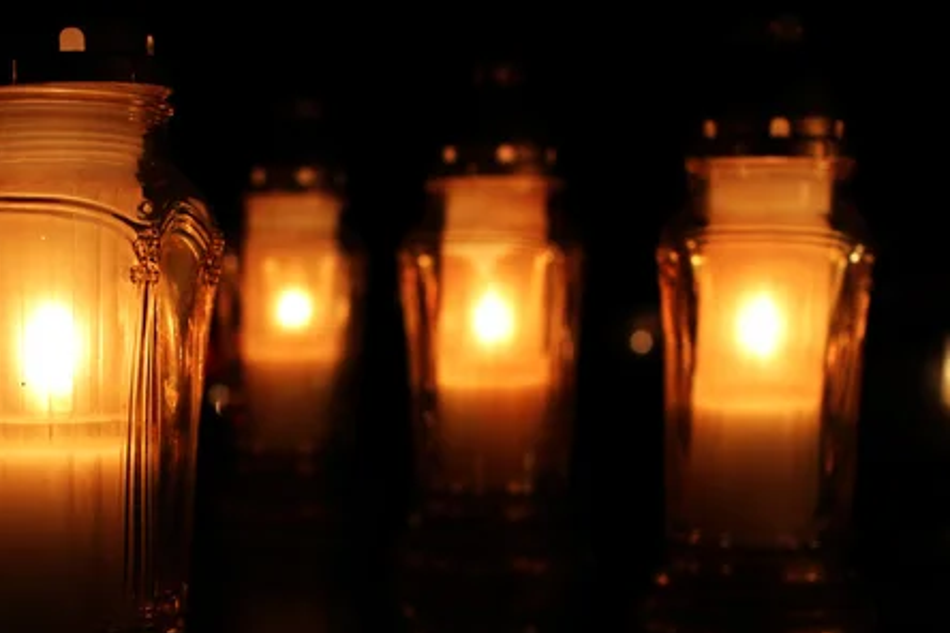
Please check if the white wax candle near [758, 349]'s width goes beyond 3 inches. Yes or no?
no

Can u tell how long the white wax candle near [758, 349] is
(Unit: inches) Round it.
6

farther from camera: the white wax candle near [758, 349] or the glass candle jar near [52, 353]?
white wax candle

